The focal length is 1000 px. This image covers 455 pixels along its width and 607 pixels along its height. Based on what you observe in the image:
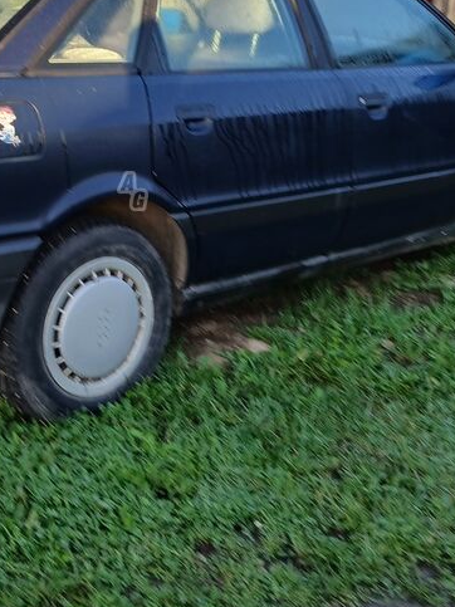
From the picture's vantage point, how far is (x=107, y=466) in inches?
116

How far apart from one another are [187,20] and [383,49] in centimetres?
113

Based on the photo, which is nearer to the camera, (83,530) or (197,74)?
(83,530)

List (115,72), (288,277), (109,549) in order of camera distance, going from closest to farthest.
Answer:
(109,549), (115,72), (288,277)

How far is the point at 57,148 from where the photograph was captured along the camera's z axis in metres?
2.91

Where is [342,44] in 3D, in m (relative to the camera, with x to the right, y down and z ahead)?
(0.46, -1.04, 3.99)

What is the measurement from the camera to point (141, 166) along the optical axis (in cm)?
318

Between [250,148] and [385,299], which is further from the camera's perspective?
[385,299]

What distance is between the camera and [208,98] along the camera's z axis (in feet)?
11.1

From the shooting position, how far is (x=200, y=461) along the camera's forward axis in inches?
119

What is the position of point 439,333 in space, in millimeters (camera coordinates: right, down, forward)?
(856, 114, 4201)

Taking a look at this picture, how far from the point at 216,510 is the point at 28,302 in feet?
2.64

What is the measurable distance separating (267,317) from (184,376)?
79cm

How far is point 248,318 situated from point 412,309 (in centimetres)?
76

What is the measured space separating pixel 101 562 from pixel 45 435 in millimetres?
616

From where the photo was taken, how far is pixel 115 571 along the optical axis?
100 inches

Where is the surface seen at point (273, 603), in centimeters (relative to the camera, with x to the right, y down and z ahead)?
(10, 71, 251)

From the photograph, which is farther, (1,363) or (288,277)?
(288,277)

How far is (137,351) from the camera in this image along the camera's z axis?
11.0ft

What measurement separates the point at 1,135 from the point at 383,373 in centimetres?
174

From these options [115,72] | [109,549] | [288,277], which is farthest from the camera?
[288,277]

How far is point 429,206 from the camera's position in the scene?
447cm

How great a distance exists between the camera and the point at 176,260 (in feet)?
11.3
